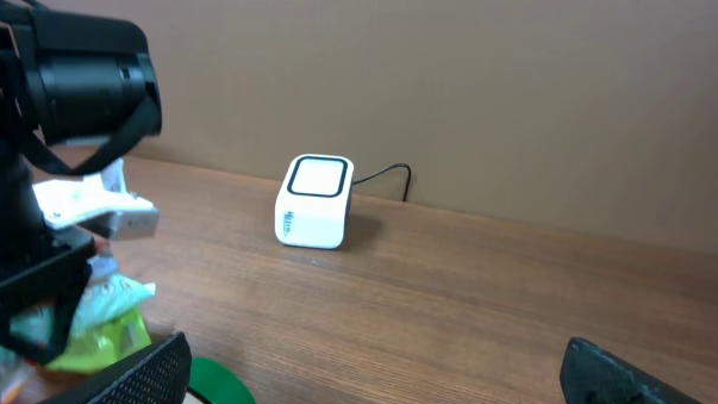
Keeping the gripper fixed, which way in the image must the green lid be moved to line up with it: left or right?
right
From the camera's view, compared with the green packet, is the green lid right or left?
right
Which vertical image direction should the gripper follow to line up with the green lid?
down
